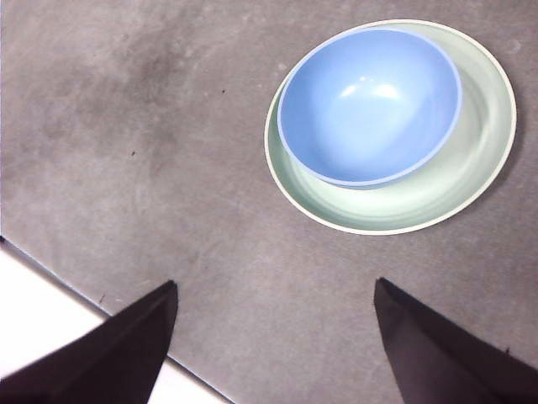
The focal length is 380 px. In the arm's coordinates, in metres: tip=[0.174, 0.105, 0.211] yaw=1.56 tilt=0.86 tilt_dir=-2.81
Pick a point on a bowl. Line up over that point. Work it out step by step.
Bowl: pixel (370, 104)
Spot straight below the gripper: (367, 337)
Error right in the image ≈ 0.023 m
Error up in the image ≈ 0.204 m
Image right, in the arm's axes = (cos(yaw), sin(yaw)) = (cos(1.56), sin(1.56)) = (0.011, 1.000)
Image up, in the arm's axes = (-sin(yaw), cos(yaw)) = (-1.000, 0.011)
Move = error right × image right + error up × image up = 0.023 × (0.011, 1.000) + 0.204 × (-1.000, 0.011) = (-0.204, 0.025) m
Goal = tip + move = (0.174, 0.105) + (-0.204, 0.025) = (-0.030, 0.130) m
Distance to move = √((-0.204)² + 0.025²) = 0.206 m
Lined up already (within 0.02 m)? 0.206 ≥ 0.02, so no
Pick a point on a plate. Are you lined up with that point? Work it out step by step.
Plate: pixel (471, 168)
Spot straight below the gripper: (367, 337)
Error right in the image ≈ 0.093 m
Error up in the image ≈ 0.123 m
Image right, in the arm's axes = (cos(yaw), sin(yaw)) = (cos(1.56), sin(1.56)) = (0.011, 1.000)
Image up, in the arm's axes = (-sin(yaw), cos(yaw)) = (-1.000, 0.011)
Move = error right × image right + error up × image up = 0.093 × (0.011, 1.000) + 0.123 × (-1.000, 0.011) = (-0.122, 0.094) m
Goal = tip + move = (0.174, 0.105) + (-0.122, 0.094) = (0.052, 0.199) m
Distance to move = √((-0.122)² + 0.094²) = 0.154 m
Lined up (within 0.02 m)? 0.154 ≥ 0.02, so no
